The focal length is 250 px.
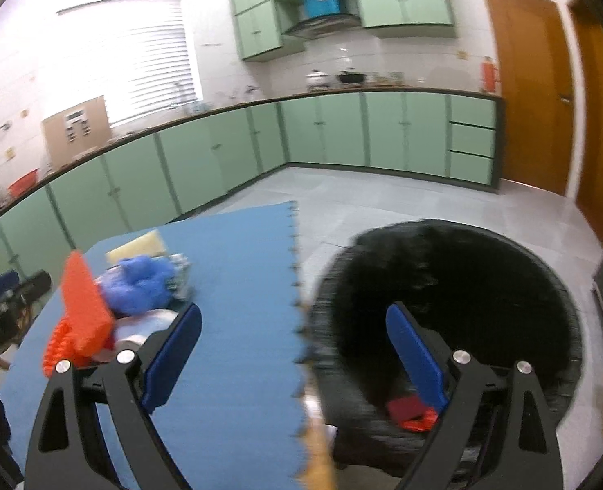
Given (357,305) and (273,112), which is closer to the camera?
(357,305)

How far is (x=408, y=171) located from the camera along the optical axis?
1911mm

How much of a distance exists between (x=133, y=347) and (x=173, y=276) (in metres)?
0.122

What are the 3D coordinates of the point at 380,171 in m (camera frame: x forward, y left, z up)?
(2.076, -0.698, 0.648)

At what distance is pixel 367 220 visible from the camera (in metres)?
1.445

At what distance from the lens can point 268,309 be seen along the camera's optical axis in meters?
0.284

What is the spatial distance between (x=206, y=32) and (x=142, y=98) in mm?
1054

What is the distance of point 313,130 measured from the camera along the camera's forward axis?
224.0 cm

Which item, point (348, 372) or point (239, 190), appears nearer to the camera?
point (348, 372)

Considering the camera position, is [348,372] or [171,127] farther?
[171,127]

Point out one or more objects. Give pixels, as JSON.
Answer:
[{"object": "red scrap", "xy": [410, 413]}]

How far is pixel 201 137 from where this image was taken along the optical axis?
68.01 inches

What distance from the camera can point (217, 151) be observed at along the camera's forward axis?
6.187 feet

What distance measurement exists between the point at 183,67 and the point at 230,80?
23.86 inches

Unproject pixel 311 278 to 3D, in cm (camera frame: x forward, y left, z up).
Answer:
(109.9, -4.6, -14.6)

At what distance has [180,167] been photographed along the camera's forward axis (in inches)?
65.52

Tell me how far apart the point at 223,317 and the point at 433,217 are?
1432 mm

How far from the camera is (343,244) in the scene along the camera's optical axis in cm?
127.9
